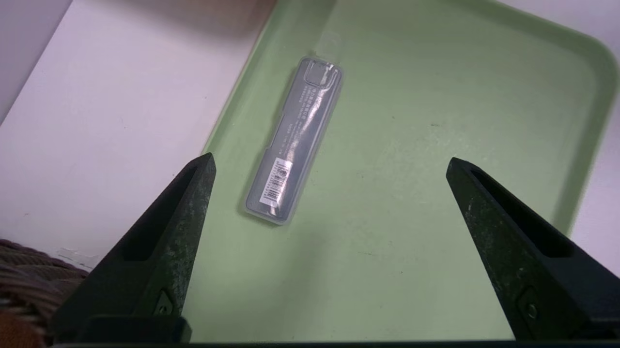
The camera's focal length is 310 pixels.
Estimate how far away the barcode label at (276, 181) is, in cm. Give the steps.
Real size ≈ 3.5 cm
Opposite edges: (268, 205), (285, 160)
Apparent size = sqrt((285 - 268)^2 + (205 - 160)^2) = 48 px
Depth = focal length * real size / apparent size = 310 * 3.5 / 48 = 22.6 cm
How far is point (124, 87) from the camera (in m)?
0.263
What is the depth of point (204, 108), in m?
0.255
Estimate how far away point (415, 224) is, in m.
0.234
